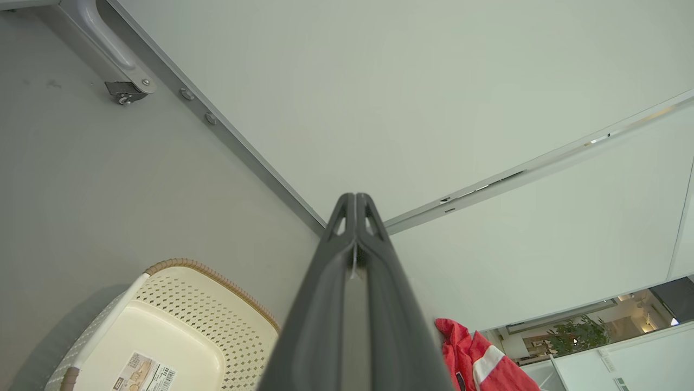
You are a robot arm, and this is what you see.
In this image, which is closer: the spot at pixel <95, 66> or the spot at pixel <563, 297>?
spot at pixel <95, 66>
How far does the camera sit from the spot at pixel <550, 104>? (Unit: meters)
0.660
In three-dimensional space, how far apart are the spot at pixel <550, 104> and the spot at pixel <480, 287>? (Unit: meters)
0.794
